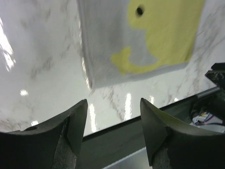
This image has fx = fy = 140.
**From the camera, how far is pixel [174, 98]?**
Around 37 cm

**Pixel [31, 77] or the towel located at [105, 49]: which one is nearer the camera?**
Pixel [31, 77]

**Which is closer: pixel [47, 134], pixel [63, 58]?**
Pixel [47, 134]

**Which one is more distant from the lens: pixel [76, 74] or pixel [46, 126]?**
Pixel [76, 74]

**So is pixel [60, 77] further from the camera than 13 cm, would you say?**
Yes

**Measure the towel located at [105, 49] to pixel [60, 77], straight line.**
Around 8 cm

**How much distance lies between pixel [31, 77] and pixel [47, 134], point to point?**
Around 15 cm

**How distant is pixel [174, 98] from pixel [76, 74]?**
Around 28 cm

